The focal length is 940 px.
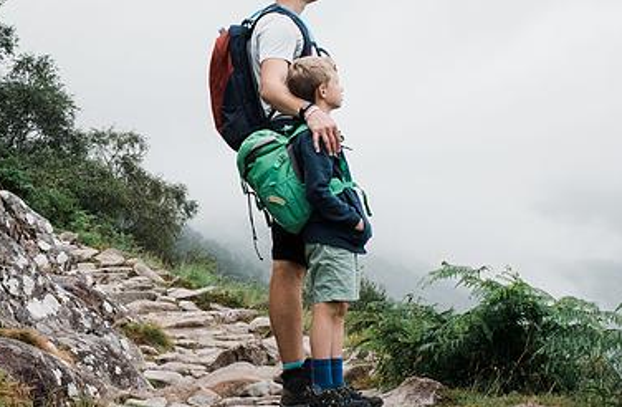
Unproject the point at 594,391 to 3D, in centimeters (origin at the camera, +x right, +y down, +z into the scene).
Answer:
(183, 124, 670)

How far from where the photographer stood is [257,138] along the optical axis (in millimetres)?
6091

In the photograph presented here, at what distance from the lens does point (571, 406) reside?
6847mm

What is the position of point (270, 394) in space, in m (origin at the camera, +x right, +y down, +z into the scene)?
(-0.39, 1.76, 8.80)

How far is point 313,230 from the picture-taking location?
6.04 m

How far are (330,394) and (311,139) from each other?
1.68 meters

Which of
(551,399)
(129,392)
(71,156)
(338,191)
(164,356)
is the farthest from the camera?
(71,156)

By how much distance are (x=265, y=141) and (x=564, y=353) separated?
109 inches

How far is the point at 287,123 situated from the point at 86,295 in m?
5.87

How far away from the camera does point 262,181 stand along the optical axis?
6.04m

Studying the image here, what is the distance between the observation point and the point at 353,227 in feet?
19.9

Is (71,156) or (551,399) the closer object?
(551,399)

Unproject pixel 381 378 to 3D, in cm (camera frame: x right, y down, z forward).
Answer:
(59, 154, 858)

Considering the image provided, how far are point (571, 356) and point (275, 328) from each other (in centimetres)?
222

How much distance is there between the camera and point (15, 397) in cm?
545

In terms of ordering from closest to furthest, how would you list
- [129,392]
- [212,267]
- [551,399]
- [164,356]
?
[551,399] < [129,392] < [164,356] < [212,267]

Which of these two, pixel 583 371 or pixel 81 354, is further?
pixel 81 354

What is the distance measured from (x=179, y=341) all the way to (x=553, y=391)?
6522mm

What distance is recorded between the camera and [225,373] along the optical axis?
988cm

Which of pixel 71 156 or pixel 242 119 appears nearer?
pixel 242 119

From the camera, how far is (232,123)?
6310 mm

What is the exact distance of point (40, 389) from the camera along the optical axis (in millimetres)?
6326

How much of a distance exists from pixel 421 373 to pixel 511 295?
1.06m
